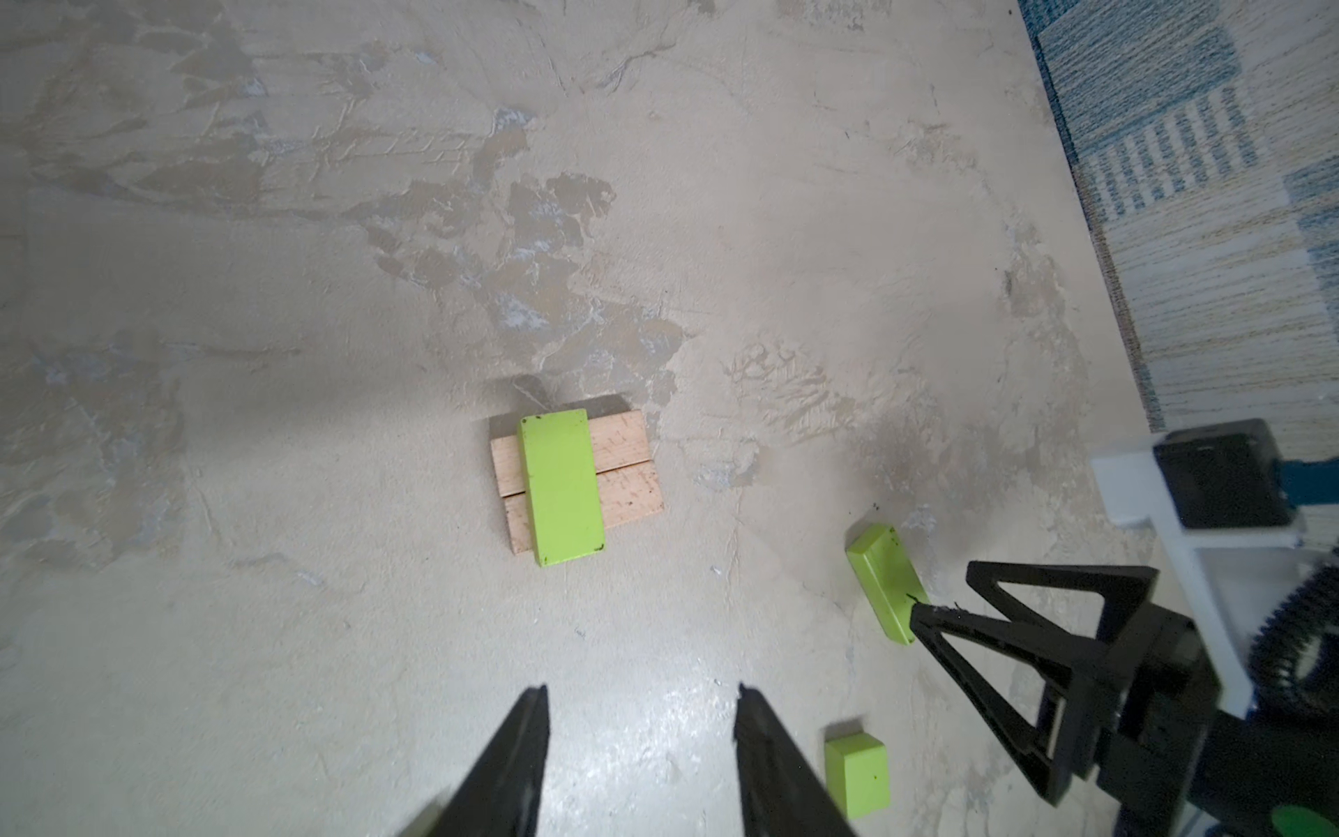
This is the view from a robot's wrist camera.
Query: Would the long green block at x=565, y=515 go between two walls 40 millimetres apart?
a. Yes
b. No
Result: a. Yes
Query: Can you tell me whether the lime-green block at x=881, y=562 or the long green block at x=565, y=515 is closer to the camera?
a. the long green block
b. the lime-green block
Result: a. the long green block
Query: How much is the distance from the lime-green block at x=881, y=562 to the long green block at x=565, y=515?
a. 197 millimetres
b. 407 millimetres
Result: a. 197 millimetres
